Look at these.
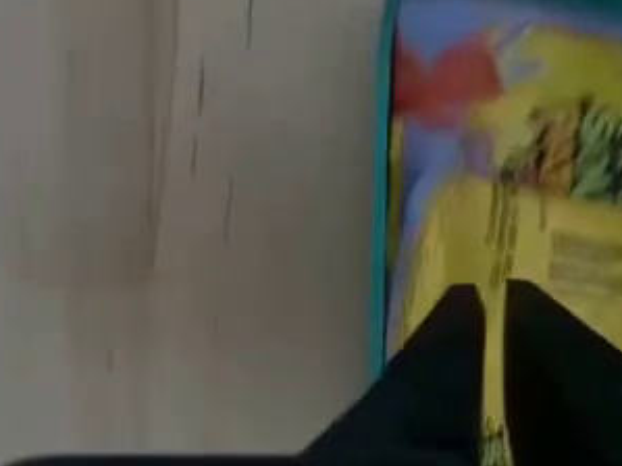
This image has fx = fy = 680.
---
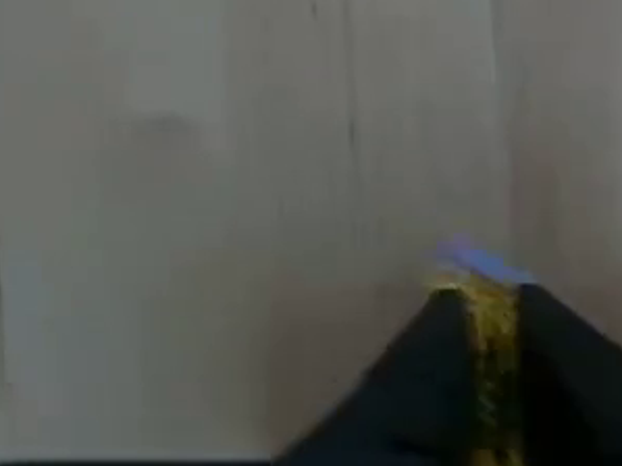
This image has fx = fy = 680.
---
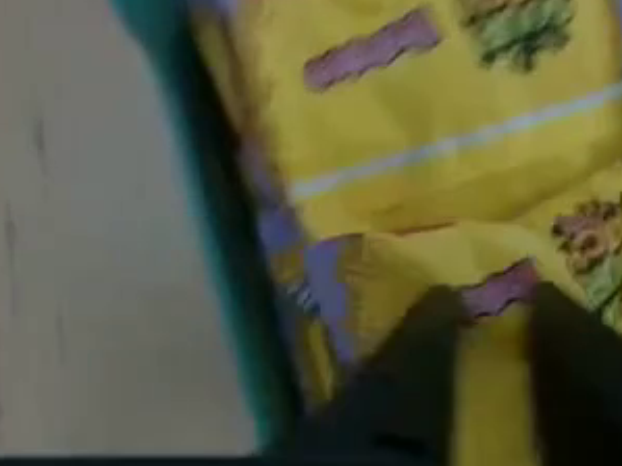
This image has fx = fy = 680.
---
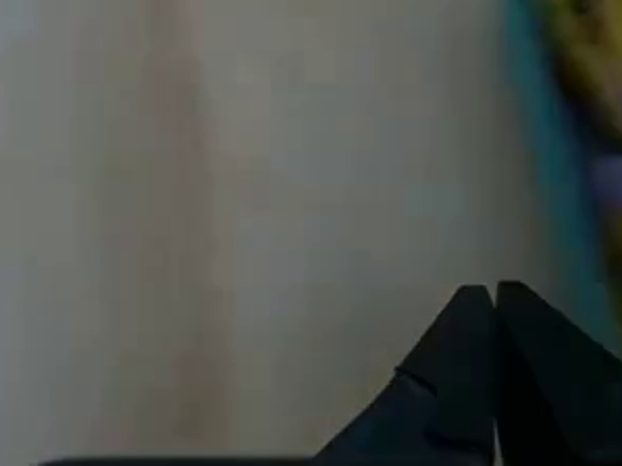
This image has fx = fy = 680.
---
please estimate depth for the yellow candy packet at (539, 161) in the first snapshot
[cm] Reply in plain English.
From the lens, the yellow candy packet at (539, 161) in the first snapshot is about 14.0 centimetres away.

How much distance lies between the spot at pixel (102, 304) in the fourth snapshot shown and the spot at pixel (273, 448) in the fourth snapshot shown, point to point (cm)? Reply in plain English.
In the real scene, the spot at pixel (102, 304) in the fourth snapshot shown and the spot at pixel (273, 448) in the fourth snapshot shown are separated by 4.3 centimetres, point to point.

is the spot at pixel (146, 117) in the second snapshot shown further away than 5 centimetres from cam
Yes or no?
yes

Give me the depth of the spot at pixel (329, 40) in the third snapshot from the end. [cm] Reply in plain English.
Relative to the camera, the spot at pixel (329, 40) in the third snapshot from the end sits at a depth of 11.0 centimetres.

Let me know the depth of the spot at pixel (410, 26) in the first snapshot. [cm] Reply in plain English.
Seen from the camera, the spot at pixel (410, 26) in the first snapshot lies at a depth of 13.1 centimetres.

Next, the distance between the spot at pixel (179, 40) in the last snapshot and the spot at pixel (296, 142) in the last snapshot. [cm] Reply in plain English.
The actual distance between the spot at pixel (179, 40) in the last snapshot and the spot at pixel (296, 142) in the last snapshot is close to 3.3 centimetres.

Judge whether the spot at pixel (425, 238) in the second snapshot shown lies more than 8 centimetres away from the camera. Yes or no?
yes

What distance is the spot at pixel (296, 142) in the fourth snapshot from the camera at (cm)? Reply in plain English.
The spot at pixel (296, 142) in the fourth snapshot lies at roughly 14.1 centimetres from the camera.

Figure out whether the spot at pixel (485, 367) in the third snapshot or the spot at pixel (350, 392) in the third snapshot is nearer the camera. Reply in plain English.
Comparing the spot at pixel (350, 392) in the third snapshot and the spot at pixel (485, 367) in the third snapshot, the smaller distance from the camera belongs to the spot at pixel (350, 392) in the third snapshot.

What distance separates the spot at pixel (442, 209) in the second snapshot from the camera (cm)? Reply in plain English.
In camera coordinates, the spot at pixel (442, 209) in the second snapshot has a depth of 10.8 centimetres.

